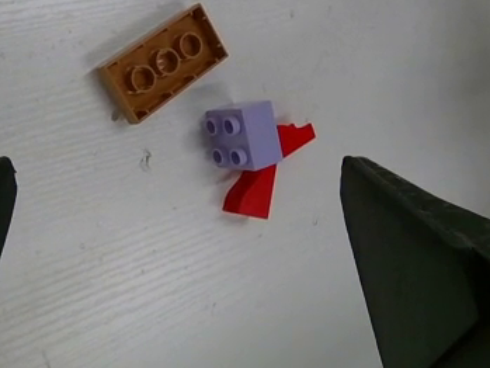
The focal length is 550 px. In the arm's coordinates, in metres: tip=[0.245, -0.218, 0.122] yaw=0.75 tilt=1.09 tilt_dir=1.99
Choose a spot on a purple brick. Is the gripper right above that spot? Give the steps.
Purple brick: at (242, 129)
Where the gripper would land: (49, 168)
Gap right in the image ~ 0.087 m
Gap up in the image ~ 0.017 m
Image right, in the arm's axes = (cos(yaw), sin(yaw)) = (cos(0.75), sin(0.75)) = (0.732, 0.682)
Image up, in the arm's axes = (-sin(yaw), cos(yaw)) = (-0.682, 0.732)
Move = gap right * image right + gap up * image up = 0.087 * (0.732, 0.682) + 0.017 * (-0.682, 0.732) = (0.052, 0.072) m
New position = tip + move = (0.245, -0.218) + (0.052, 0.072) = (0.297, -0.146) m
Distance to move = sqrt(0.052**2 + 0.072**2) = 0.089 m
Lined up (within 0.02 m)? 0.089 >= 0.02, so no
